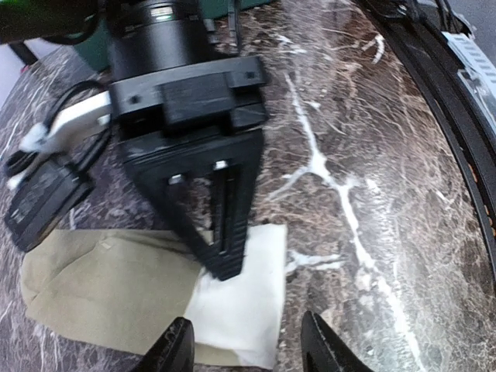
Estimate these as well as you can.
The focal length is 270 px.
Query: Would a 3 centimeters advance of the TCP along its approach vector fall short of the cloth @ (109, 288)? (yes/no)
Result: yes
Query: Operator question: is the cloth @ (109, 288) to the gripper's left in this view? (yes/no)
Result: yes
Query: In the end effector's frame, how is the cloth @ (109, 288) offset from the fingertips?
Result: 9.9 centimeters to the left; 4.9 centimeters down; 6.1 centimeters forward
